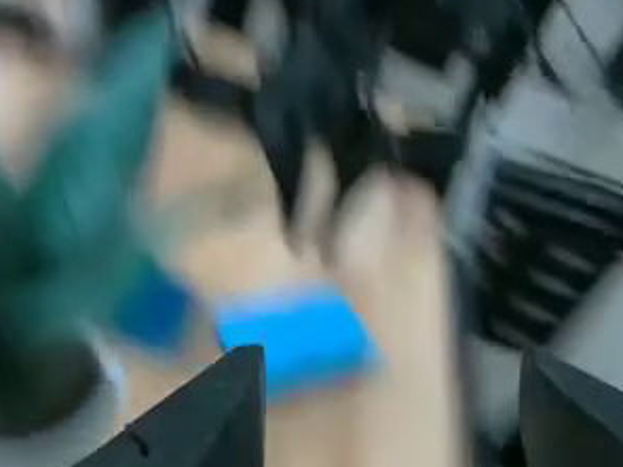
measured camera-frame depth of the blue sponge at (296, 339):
0.494 m
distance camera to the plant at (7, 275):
0.266 m
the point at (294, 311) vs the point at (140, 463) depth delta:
0.448 m
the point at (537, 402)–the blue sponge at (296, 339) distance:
0.405 m
